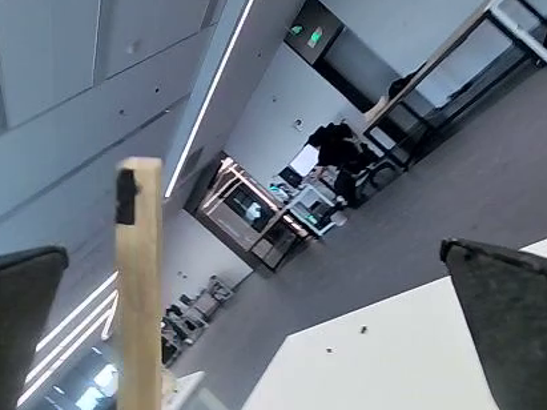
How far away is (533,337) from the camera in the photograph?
69 millimetres

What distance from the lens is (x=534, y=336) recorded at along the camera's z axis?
0.069 meters

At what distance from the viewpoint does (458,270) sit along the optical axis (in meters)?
0.092

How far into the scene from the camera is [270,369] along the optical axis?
0.826 metres

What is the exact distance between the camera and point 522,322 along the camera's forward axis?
71 mm

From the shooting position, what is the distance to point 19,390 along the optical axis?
7.8cm
